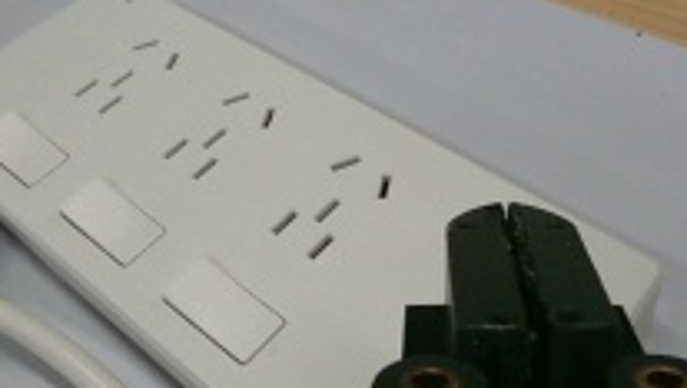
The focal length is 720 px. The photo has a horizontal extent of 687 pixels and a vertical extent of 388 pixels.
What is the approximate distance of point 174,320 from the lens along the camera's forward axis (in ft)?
0.561

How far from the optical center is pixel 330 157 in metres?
0.193

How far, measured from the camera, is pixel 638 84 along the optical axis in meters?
0.224

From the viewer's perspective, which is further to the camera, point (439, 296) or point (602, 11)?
point (602, 11)

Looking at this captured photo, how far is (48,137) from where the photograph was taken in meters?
0.218

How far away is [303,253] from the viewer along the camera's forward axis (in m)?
0.175

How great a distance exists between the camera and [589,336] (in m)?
0.072

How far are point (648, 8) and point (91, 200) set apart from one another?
217mm

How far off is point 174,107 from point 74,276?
56mm

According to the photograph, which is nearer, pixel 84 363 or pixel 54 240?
pixel 84 363

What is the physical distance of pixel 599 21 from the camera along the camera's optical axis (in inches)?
9.66

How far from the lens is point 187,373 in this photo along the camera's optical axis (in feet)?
0.535

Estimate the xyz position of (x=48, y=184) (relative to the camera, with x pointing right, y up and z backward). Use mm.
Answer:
(-78, 2, -205)

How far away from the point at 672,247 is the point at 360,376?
95 mm

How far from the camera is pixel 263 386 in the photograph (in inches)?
6.14

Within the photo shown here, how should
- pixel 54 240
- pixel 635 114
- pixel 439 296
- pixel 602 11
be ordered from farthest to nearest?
pixel 602 11
pixel 635 114
pixel 54 240
pixel 439 296

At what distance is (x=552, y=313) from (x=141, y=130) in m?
0.161

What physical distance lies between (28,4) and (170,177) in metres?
0.152

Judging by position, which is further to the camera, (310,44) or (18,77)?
(310,44)

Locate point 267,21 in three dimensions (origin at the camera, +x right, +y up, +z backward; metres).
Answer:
(-0.027, 0.064, -0.276)

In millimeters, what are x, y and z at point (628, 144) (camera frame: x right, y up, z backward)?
(87, 15, -210)

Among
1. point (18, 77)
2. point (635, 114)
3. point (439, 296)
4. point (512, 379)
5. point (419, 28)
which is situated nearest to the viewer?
point (512, 379)

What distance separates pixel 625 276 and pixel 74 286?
0.139m
